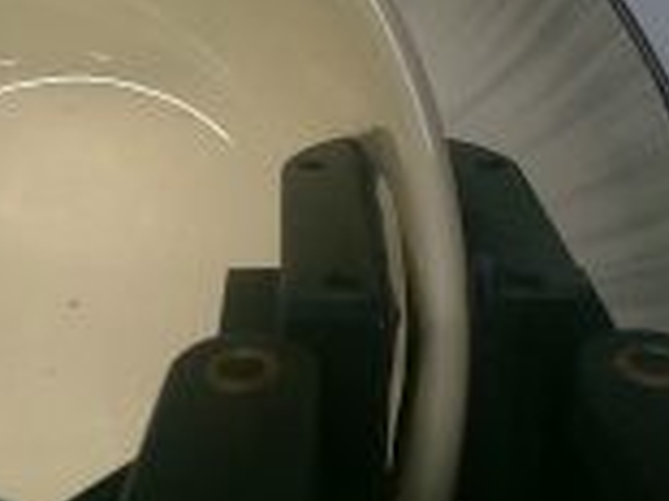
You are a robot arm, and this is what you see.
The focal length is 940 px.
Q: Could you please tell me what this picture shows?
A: It is a close-up of dark gripper jaws on either side of the rim of a glossy cream-coloured, rounded container.
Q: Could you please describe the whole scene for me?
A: Two dark gripper fingers straddle the curved rim of a shiny cream-coloured container, whose smooth inside fills the left of the view. A bright curved reflection shows on the inner surface. To the right of the rim is a greyish, streaky surface with a dark edge near the corner.
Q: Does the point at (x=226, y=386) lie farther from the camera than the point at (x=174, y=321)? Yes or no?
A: no
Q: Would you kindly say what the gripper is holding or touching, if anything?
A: The gripper's jaws are around the curved rim of a pale, glossy container.
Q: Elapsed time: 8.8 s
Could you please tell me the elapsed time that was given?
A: The elapsed time given is 8.8 seconds.
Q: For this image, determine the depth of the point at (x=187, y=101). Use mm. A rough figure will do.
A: It's about 131 millimetres away.
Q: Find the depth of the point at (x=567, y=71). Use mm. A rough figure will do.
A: 125 millimetres or so.
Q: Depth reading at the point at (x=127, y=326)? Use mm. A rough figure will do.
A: Maybe 139 millimetres.
